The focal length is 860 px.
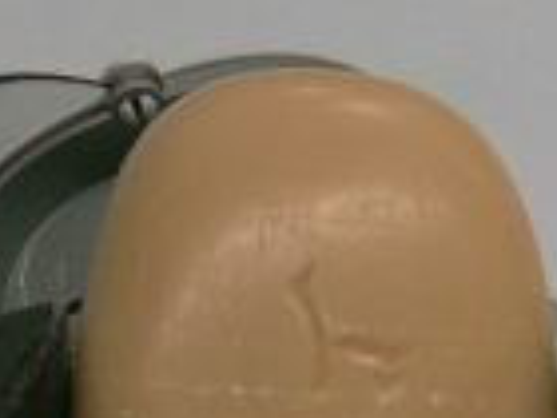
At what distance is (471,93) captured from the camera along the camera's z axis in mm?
222

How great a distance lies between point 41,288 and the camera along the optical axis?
0.443ft

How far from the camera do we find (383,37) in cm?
23.1

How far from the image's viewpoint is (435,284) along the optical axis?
85 mm

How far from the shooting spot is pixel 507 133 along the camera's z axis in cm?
21.5

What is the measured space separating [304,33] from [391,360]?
0.517 feet

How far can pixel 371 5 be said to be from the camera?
0.24m

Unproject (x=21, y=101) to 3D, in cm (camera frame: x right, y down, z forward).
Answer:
(-4.2, -1.7, 14.2)

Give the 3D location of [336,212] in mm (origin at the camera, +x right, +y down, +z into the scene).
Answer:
(6, 1, 85)

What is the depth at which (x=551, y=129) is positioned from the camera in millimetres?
217

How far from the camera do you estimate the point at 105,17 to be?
0.736ft

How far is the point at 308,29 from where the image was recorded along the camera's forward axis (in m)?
0.23

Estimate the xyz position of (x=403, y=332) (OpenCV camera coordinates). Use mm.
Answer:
(12, 12, 83)
